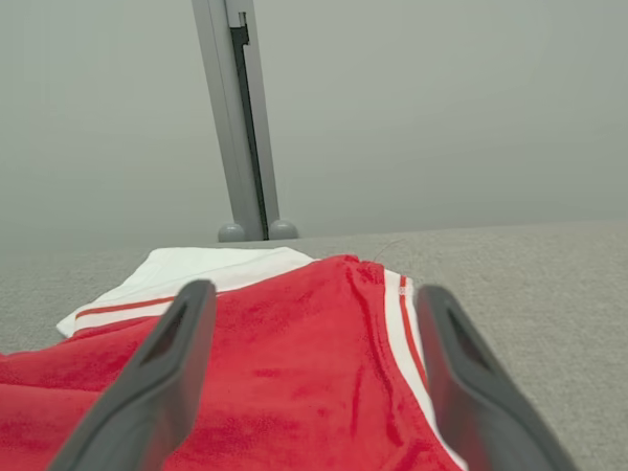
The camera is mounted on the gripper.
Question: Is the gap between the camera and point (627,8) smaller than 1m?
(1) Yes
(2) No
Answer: (1) Yes

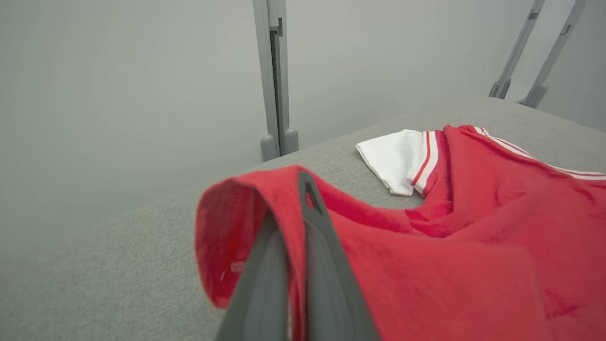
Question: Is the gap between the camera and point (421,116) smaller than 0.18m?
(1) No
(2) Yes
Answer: (1) No

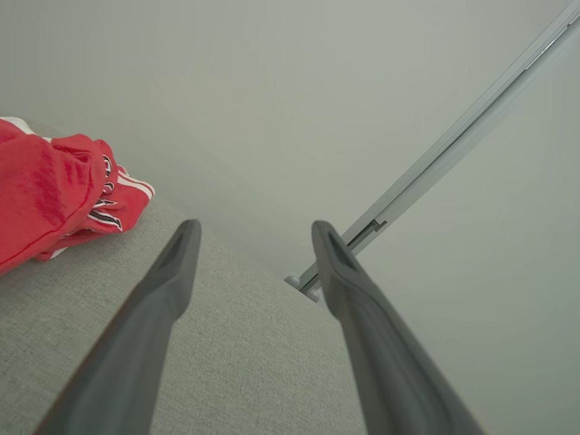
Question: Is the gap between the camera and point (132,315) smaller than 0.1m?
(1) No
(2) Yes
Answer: (2) Yes

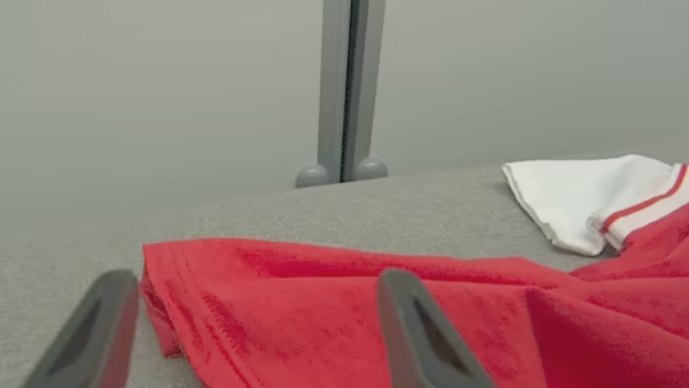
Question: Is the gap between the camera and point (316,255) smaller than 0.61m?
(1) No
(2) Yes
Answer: (2) Yes

